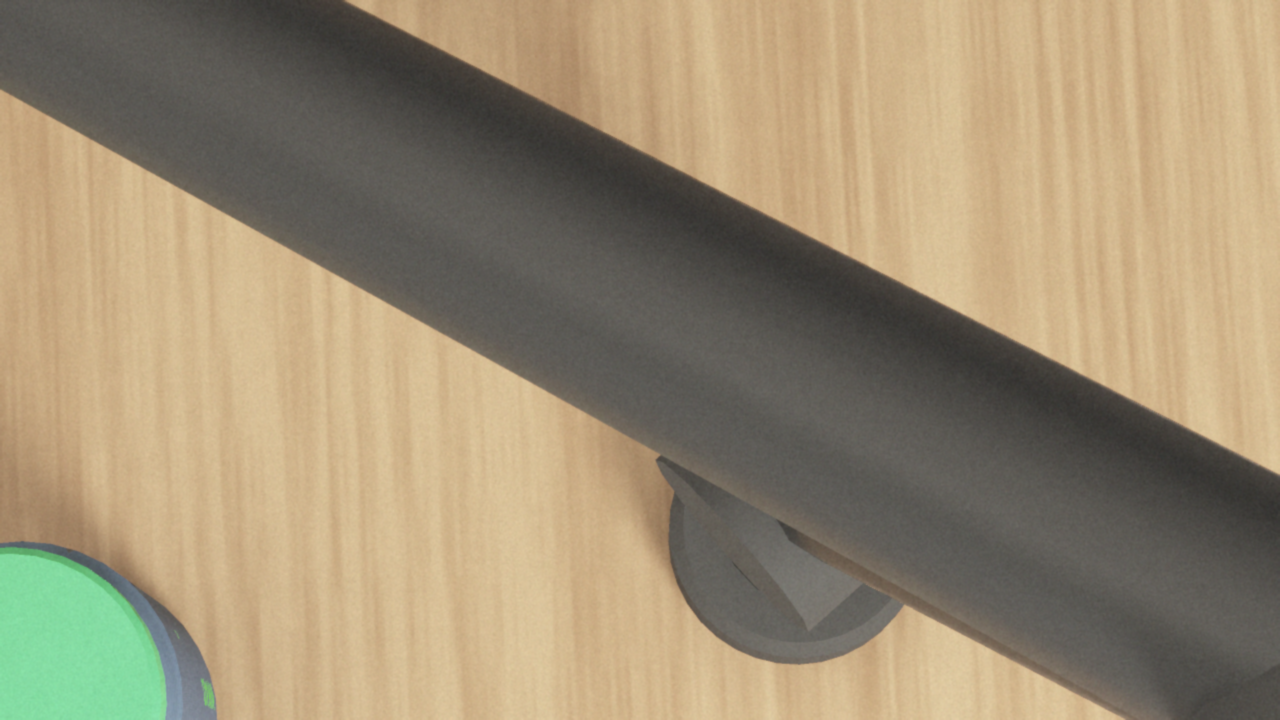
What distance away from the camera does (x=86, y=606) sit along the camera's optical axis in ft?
3.24

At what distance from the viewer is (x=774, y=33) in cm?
112.4

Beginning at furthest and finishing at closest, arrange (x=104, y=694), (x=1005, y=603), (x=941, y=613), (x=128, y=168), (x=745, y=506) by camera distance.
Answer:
1. (x=128, y=168)
2. (x=104, y=694)
3. (x=745, y=506)
4. (x=941, y=613)
5. (x=1005, y=603)

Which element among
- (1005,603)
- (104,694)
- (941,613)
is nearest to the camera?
(1005,603)

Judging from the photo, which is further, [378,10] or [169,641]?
[378,10]

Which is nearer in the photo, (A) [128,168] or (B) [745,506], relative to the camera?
(B) [745,506]

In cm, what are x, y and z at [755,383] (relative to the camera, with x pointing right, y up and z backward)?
(1.8, -0.4, -59.0)

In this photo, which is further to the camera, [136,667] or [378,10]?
[378,10]

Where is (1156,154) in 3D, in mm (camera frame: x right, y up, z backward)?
(156, 62, -1118)

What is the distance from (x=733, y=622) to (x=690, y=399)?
0.47 m

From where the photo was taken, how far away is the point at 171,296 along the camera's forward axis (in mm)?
1111

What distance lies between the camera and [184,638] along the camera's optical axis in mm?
1054

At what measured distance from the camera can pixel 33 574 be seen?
989 millimetres

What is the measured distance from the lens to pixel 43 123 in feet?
3.67

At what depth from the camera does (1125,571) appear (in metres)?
0.56

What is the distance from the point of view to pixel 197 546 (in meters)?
1.10

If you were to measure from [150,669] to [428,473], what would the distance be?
0.14 metres

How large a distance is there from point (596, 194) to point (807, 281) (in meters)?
0.04

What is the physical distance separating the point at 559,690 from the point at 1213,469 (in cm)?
54.6

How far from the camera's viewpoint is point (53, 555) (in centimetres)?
99.1

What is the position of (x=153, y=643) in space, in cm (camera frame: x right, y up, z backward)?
(-13.1, -7.6, -99.5)

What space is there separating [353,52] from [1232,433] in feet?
1.72

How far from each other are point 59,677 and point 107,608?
0.073 ft
